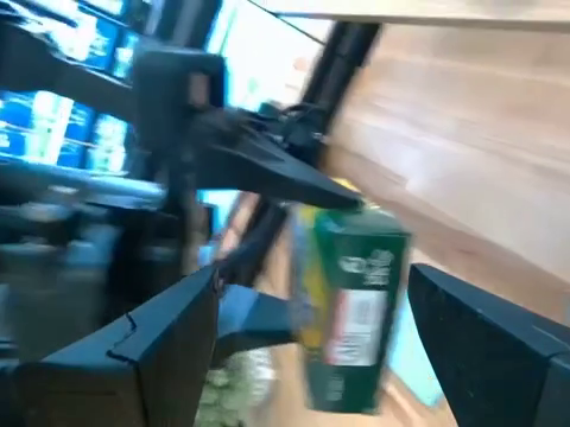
| distance camera to the spot at [333, 146] (inches) | 21.0 |
| the spot at [482, 322] camera depth (inches) | 2.9 |
| lens-to-spot at [287, 141] distance (inches) | 21.9 |
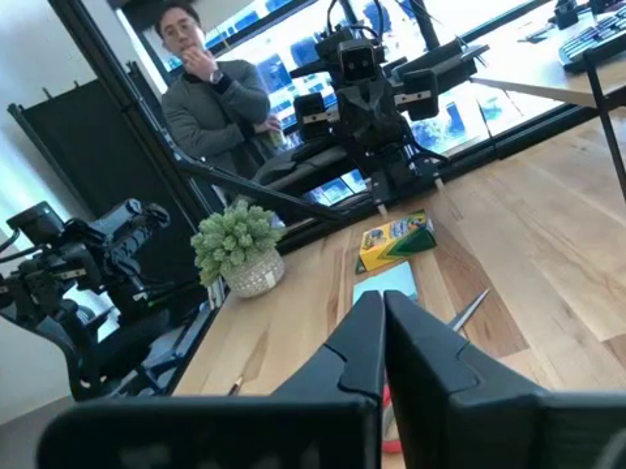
| distance camera to the spot at [231, 347] (inches) | 22.2 |
| the spot at [472, 304] camera depth (inches) | 15.5 |
| lens-to-spot at [28, 403] distance (inches) | 103.0 |
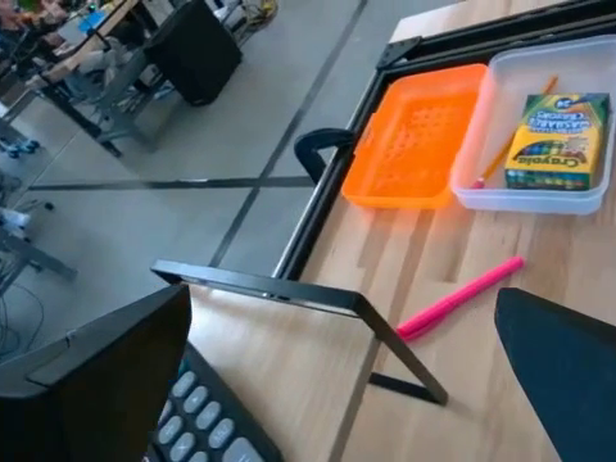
| distance camera to the spot at [235, 107] (inches) | 128.5 |
| the spot at [22, 250] camera depth (inches) | 108.4 |
| lens-to-spot at [448, 393] distance (inches) | 13.4 |
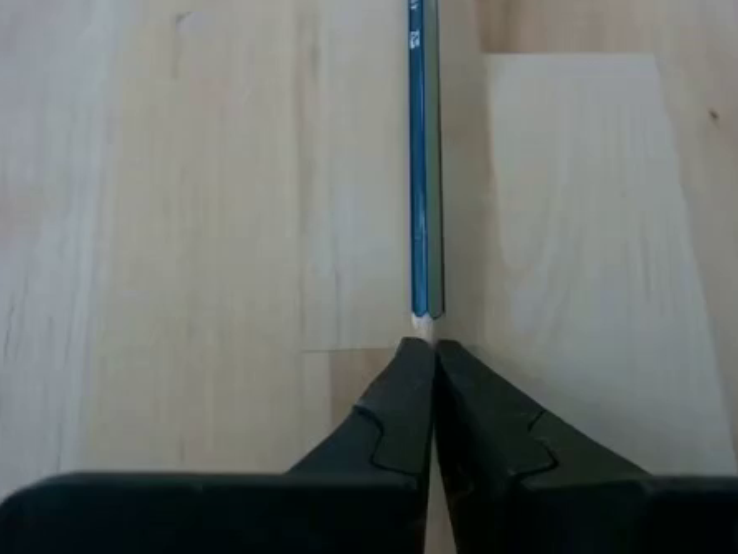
| distance camera to the spot at [383, 219] (inches) | 4.6 |
| the spot at [730, 0] camera depth (inches) | 5.1 |
| lens-to-spot at [221, 72] distance (inches) | 5.0 |
